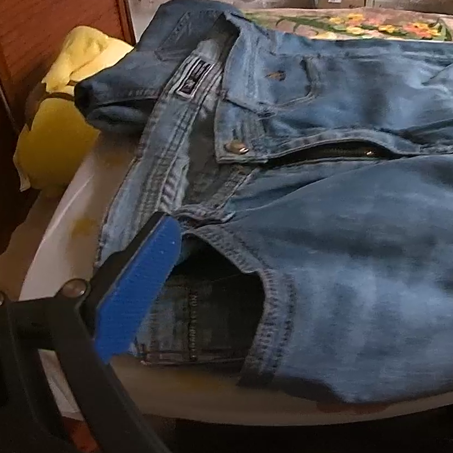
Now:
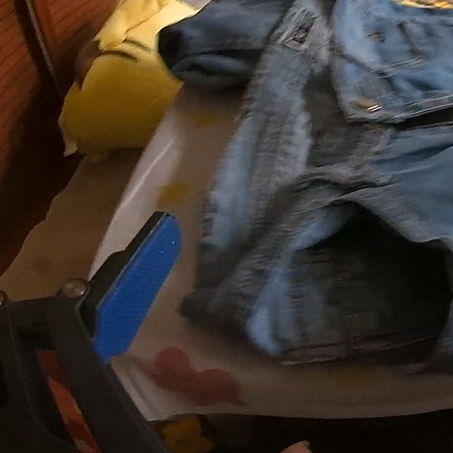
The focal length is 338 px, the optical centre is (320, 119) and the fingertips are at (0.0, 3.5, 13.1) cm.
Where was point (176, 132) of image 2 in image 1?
[91, 174]
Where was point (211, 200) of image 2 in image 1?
[103, 232]
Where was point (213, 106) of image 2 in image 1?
[122, 149]
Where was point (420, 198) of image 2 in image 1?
[253, 235]
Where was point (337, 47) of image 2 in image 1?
[224, 92]
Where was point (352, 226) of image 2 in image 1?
[198, 256]
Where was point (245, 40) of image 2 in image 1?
[143, 91]
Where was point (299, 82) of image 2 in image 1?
[185, 127]
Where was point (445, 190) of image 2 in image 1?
[279, 227]
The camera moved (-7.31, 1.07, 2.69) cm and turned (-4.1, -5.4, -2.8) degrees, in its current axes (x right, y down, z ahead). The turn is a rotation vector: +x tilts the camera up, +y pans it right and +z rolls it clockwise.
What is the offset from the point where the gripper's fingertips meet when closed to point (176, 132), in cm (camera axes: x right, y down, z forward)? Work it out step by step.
Match in image 1: (91, 174)
Lens distortion: too large to triangulate
Depth ≈ 25.1 cm
Right of the camera ≈ -11.4 cm
Down from the camera ≈ 1.1 cm
Offset = (right, down, depth) - fingertips = (-11.4, 1.1, 25.1) - (0.0, 3.5, 13.1) = (-11.4, -2.4, 12.0) cm
If I closed now, would that point be between the fingertips? no
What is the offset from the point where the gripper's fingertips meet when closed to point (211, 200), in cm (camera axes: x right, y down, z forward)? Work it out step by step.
Match in image 1: (103, 232)
Lens distortion: too large to triangulate
Depth ≈ 18.1 cm
Right of the camera ≈ -6.2 cm
Down from the camera ≈ 4.6 cm
Offset = (right, down, depth) - fingertips = (-6.2, 4.6, 18.1) - (0.0, 3.5, 13.1) = (-6.2, 1.1, 5.0) cm
If I closed now, would that point be between the fingertips? no
